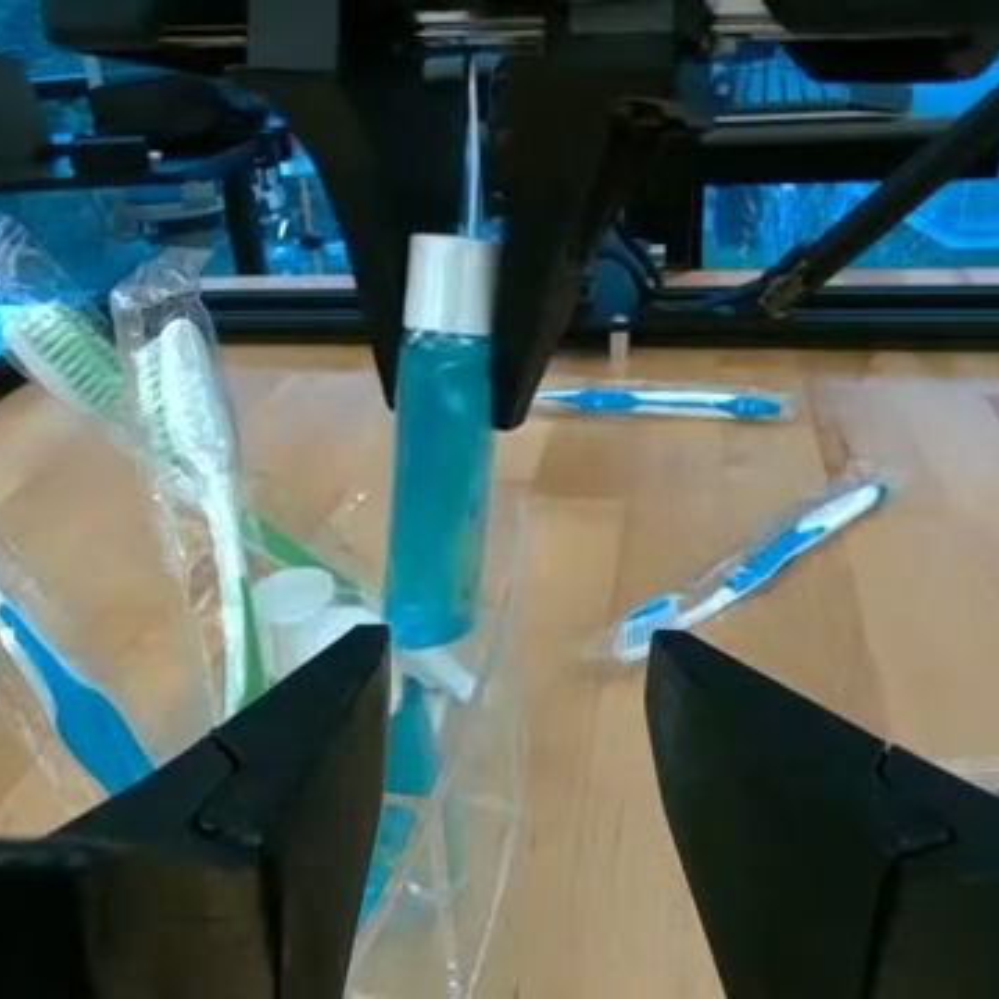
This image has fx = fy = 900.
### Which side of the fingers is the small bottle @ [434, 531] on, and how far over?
left: 10 mm

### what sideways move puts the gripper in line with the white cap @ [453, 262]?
left: 6 mm

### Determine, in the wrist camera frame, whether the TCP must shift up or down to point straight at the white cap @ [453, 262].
up

